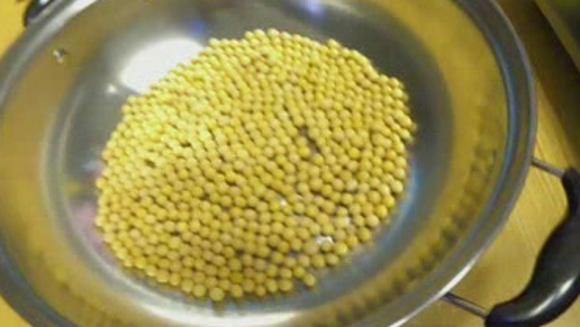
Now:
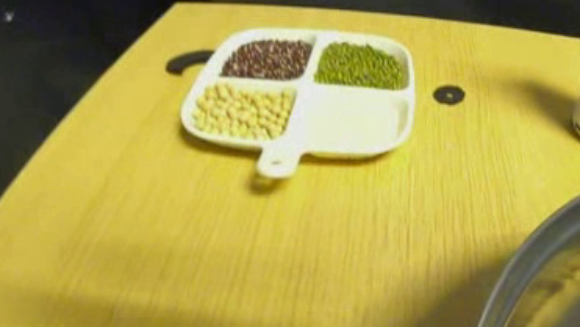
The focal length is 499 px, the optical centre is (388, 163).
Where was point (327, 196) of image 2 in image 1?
out of view
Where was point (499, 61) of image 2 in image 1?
out of view
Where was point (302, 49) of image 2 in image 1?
out of view
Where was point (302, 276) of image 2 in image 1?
hidden
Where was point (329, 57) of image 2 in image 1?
out of view
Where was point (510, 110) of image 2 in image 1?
out of view
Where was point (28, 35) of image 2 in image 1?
out of view
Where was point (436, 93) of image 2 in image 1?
out of view
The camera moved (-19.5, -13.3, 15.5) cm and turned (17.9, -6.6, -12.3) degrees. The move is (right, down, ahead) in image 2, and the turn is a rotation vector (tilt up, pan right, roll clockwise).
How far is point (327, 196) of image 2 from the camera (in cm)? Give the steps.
Same point in image 1: out of view, so can't triangulate
Estimated depth ≈ 29.3 cm
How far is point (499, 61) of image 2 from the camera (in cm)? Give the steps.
Same point in image 1: out of view, so can't triangulate
Estimated depth ≈ 45.9 cm
